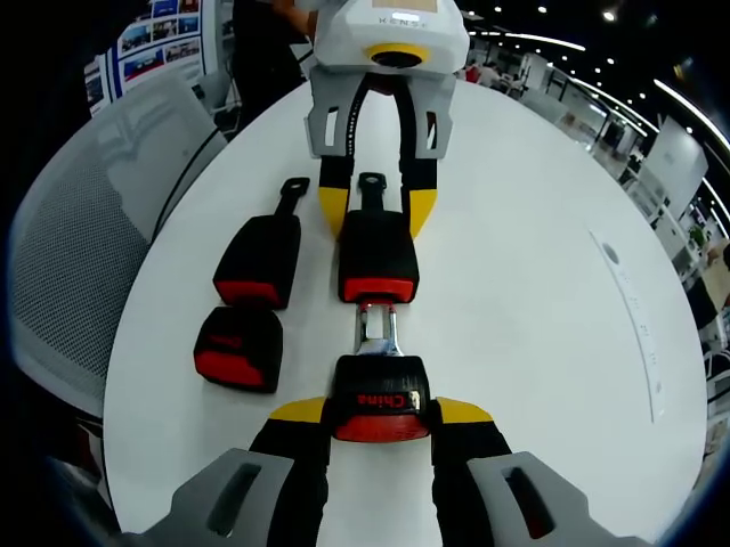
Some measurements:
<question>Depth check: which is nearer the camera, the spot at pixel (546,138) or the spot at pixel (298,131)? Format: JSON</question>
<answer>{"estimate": "spot at pixel (298,131)"}</answer>
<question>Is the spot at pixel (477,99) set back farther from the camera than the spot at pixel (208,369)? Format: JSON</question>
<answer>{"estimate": true}</answer>
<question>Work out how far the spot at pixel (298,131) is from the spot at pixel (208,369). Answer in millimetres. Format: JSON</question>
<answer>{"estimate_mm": 374}</answer>
